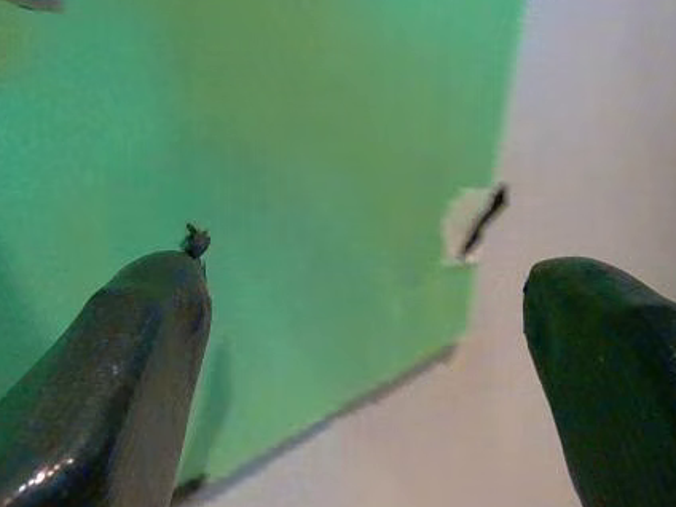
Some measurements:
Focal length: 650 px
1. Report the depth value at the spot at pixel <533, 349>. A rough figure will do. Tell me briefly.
About 4 inches.
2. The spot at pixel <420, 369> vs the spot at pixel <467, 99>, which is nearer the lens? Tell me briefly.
the spot at pixel <467, 99>
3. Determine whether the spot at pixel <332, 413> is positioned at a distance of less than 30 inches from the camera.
yes
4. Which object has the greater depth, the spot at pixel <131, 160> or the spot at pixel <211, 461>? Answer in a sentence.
The spot at pixel <211, 461> is deeper.
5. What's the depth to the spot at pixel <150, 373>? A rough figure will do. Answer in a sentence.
It's roughly 3 inches from the lens.
